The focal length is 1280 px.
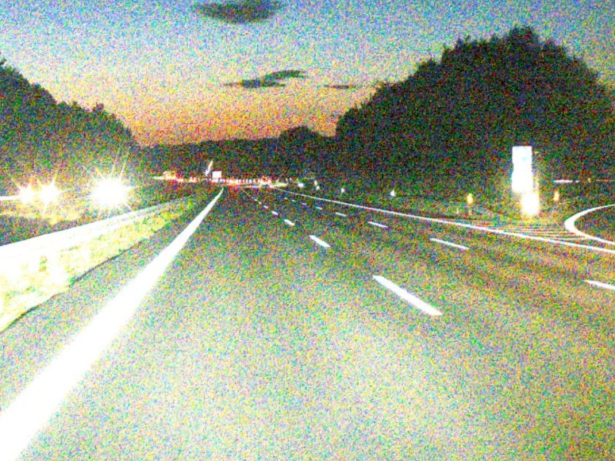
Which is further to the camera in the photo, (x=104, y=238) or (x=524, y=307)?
(x=104, y=238)

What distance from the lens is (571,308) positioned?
1667 centimetres

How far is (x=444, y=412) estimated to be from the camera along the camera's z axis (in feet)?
29.2

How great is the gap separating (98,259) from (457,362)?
49.7ft

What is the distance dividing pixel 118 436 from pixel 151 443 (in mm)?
288

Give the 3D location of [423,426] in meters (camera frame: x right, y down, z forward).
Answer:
(0.74, 1.20, 8.34)

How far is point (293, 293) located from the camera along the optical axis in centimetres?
1817

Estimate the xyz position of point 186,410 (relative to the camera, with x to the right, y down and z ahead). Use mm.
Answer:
(-832, 1180, 8836)

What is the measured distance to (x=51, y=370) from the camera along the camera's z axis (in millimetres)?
10381

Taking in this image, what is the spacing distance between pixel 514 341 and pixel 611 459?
5.64 meters

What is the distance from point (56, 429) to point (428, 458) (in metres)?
2.45

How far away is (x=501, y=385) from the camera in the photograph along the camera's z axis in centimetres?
1019

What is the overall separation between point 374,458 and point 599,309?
1010 centimetres

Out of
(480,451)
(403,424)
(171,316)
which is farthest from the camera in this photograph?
(171,316)

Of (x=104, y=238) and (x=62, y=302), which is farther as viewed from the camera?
(x=104, y=238)

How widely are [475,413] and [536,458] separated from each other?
65.0 inches

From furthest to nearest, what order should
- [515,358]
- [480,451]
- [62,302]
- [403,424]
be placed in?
1. [62,302]
2. [515,358]
3. [403,424]
4. [480,451]

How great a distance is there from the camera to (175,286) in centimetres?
1898

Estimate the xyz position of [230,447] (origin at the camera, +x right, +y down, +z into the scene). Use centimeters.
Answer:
(-46, 122, 760)

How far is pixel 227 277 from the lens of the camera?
831 inches

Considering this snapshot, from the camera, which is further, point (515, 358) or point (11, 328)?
point (11, 328)

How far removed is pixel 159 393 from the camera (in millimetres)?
9408

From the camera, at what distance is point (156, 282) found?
19757mm
